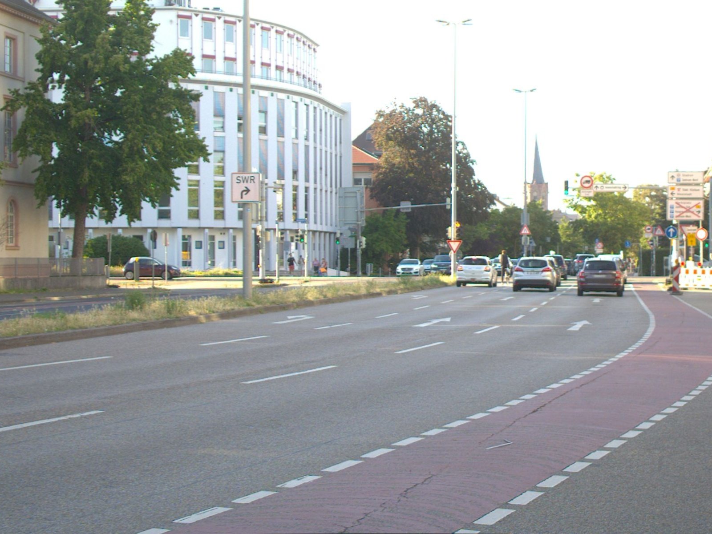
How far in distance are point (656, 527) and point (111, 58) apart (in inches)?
2374

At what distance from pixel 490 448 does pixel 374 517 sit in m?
3.12

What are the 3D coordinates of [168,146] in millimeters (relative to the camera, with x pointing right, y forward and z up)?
(-8248, 67360, 5270)

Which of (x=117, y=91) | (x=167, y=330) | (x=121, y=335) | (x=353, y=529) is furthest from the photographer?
(x=117, y=91)

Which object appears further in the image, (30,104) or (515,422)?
(30,104)

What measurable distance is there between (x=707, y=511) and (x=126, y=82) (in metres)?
62.9

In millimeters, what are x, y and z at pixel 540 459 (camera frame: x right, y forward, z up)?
(1351, 11166, -1406)

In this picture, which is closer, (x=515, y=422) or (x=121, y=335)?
(x=515, y=422)

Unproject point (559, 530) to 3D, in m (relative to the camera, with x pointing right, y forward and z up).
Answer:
(1.13, 8.46, -1.45)

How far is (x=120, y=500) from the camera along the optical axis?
30.1ft

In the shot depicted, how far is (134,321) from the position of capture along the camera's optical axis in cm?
2751

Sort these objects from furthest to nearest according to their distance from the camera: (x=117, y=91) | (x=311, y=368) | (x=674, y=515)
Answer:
(x=117, y=91)
(x=311, y=368)
(x=674, y=515)

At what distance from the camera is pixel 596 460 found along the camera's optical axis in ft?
36.7

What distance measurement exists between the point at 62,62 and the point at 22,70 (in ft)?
15.5

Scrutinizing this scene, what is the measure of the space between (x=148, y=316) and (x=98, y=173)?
39.6 metres

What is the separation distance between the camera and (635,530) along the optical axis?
332 inches

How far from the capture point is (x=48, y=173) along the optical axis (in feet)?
240

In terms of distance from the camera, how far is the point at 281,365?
65.4 feet

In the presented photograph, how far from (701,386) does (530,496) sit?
8791mm

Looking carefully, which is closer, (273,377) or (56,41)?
(273,377)

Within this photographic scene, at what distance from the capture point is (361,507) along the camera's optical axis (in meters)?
9.09

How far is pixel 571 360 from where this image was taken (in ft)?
72.0

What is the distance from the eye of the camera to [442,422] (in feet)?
44.1
